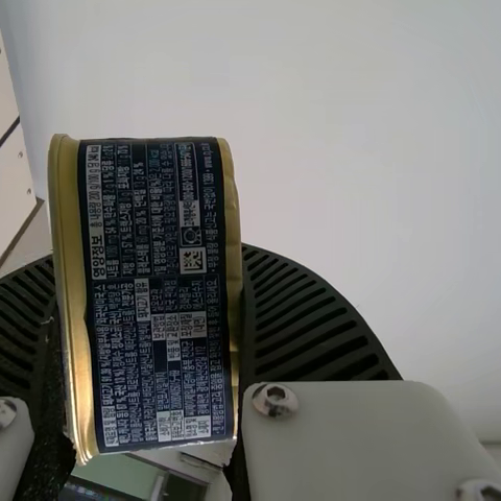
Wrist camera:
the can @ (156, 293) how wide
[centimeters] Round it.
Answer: 5cm
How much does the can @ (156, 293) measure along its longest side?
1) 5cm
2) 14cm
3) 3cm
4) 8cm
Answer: 4) 8cm
